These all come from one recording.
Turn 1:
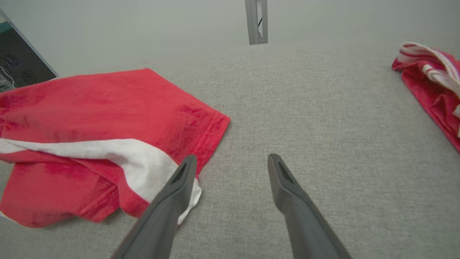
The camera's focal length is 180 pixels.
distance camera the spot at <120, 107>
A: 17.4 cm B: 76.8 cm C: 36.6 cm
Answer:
A
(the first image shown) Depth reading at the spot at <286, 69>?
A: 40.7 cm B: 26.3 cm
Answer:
B
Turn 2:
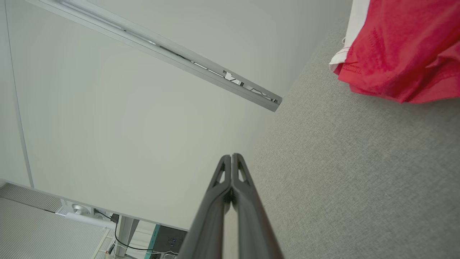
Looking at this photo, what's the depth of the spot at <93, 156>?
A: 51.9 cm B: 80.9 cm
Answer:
B
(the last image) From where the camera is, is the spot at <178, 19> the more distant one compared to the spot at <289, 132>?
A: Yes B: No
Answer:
A
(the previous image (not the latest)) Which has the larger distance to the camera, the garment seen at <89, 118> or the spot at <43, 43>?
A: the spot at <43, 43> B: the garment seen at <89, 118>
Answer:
A
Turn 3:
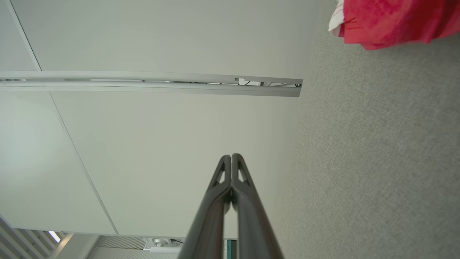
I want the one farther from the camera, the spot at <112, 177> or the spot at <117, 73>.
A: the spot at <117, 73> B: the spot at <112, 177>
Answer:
B
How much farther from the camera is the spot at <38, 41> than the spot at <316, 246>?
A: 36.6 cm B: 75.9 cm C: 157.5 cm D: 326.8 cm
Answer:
A
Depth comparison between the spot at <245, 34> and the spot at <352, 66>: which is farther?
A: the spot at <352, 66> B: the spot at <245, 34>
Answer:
B
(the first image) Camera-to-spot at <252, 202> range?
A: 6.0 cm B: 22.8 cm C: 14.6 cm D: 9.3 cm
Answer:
C
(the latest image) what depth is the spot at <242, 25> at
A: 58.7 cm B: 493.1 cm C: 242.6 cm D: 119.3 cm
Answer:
A
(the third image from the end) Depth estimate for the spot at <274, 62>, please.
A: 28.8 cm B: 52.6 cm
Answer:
A
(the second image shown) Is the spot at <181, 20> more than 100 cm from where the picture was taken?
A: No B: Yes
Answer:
A
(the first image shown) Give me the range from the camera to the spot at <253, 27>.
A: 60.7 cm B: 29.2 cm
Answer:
A
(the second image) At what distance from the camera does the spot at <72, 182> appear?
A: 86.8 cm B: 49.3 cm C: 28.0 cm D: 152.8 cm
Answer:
A
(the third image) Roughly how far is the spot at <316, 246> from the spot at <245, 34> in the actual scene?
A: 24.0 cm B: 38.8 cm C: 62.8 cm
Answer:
C
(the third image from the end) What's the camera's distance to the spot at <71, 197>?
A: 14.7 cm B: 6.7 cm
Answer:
A
